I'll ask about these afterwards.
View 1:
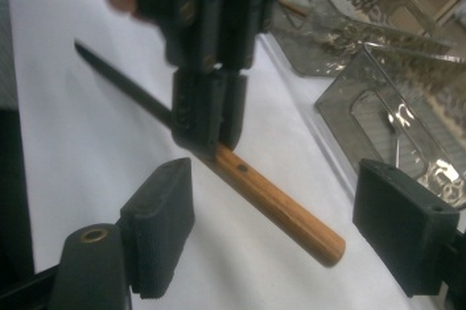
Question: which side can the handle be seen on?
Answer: right

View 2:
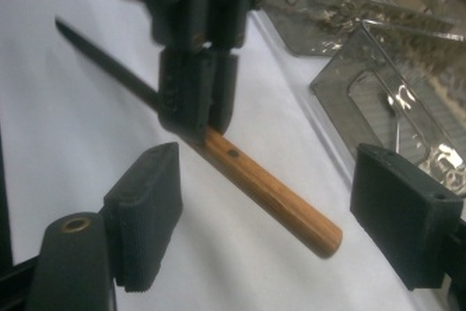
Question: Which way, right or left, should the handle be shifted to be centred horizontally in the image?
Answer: left

